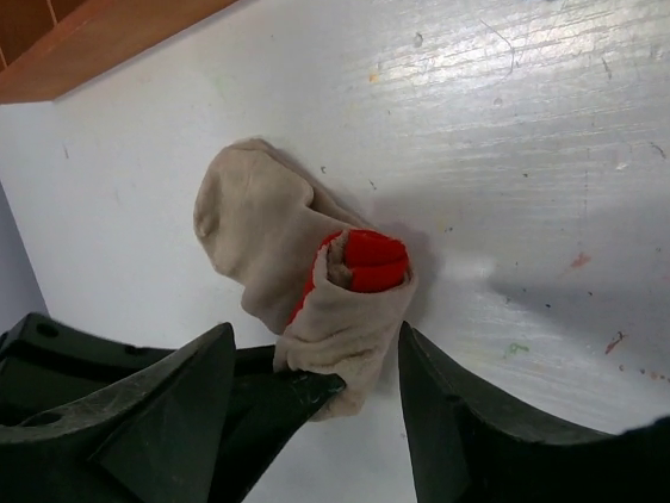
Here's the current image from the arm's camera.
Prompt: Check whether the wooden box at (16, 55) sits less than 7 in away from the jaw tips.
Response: no

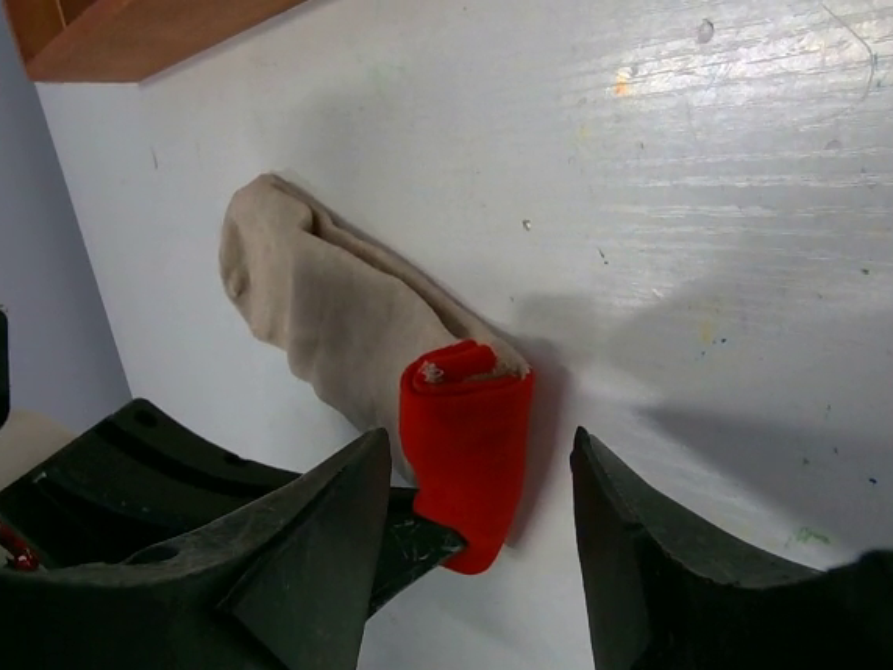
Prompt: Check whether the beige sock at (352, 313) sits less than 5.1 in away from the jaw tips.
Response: yes

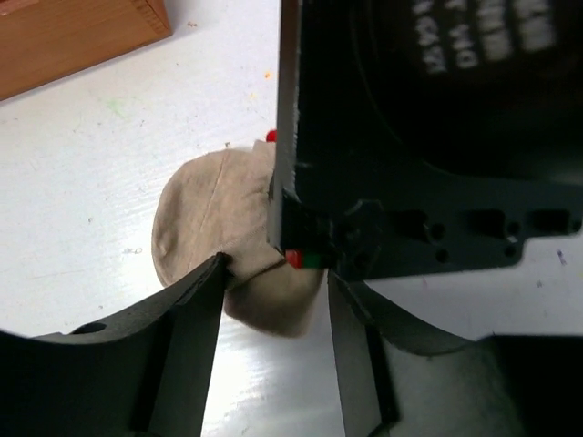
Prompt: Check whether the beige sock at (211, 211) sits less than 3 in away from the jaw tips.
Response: yes

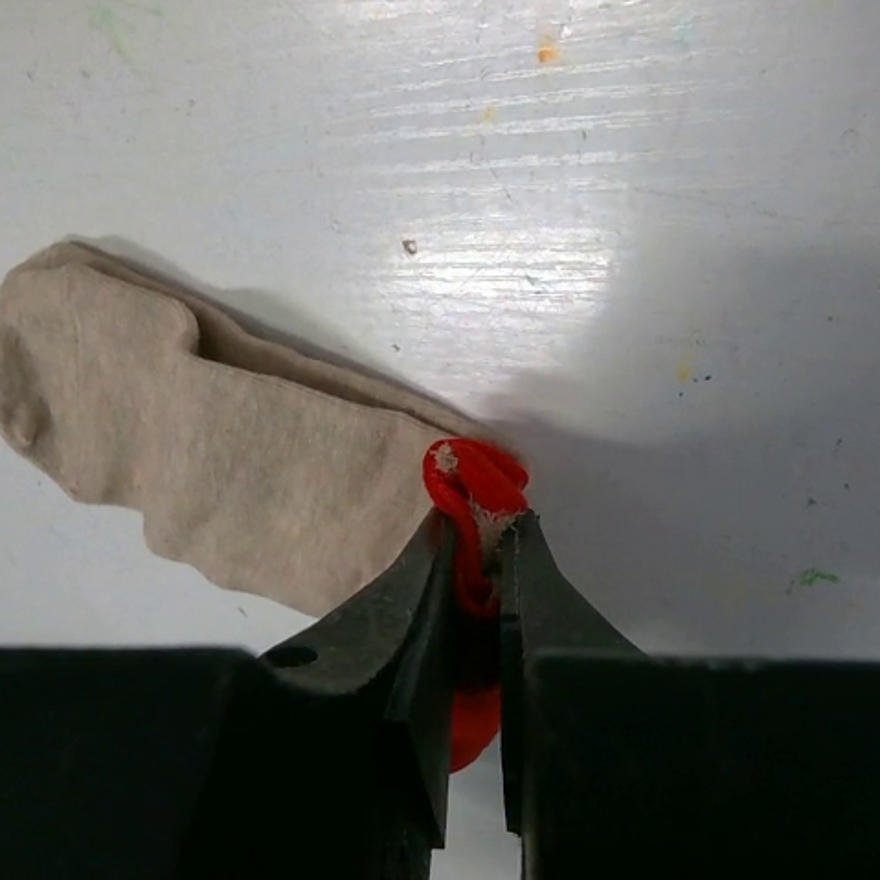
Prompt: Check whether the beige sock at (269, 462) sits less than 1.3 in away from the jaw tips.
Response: no

